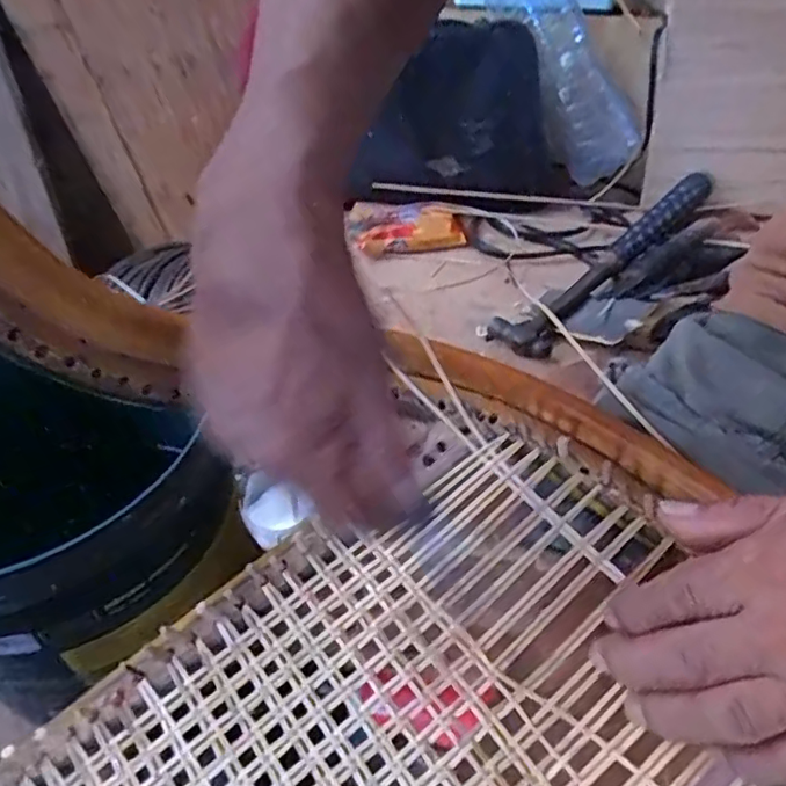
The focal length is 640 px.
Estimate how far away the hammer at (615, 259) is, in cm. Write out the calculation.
Edges: (488, 340), (711, 177)
Actual size across the line of sight ~ 24.7 cm
Apparent size = sqrt((711 - 488)**2 + (340 - 177)**2) = 276 px
Depth = focal length * actual size / apparent size = 640 * 24.7 / 276 = 57.3 cm
